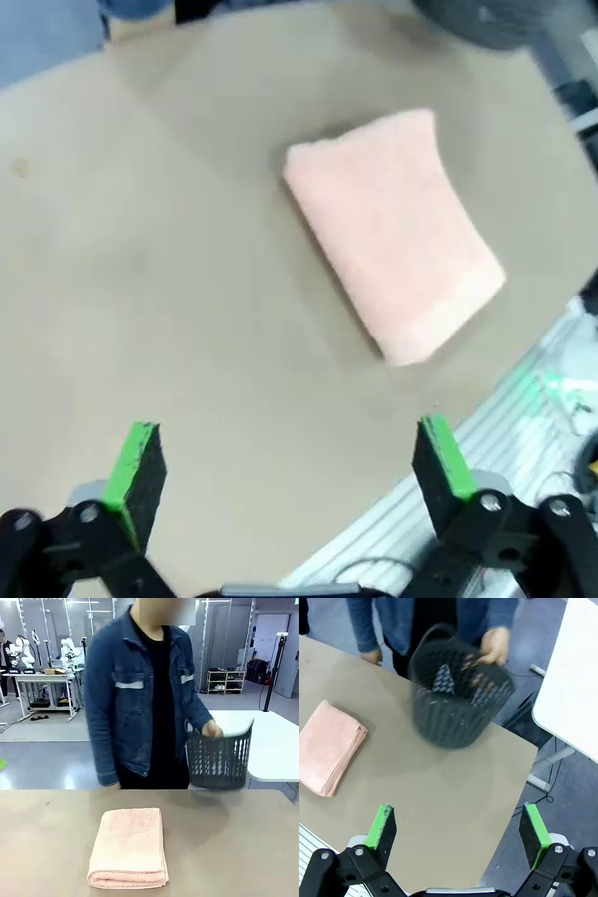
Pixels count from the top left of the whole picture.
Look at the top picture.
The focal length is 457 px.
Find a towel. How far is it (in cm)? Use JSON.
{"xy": [395, 232], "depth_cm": 47.1}
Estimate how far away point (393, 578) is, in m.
0.626
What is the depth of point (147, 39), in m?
0.453
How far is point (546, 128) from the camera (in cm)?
73.5
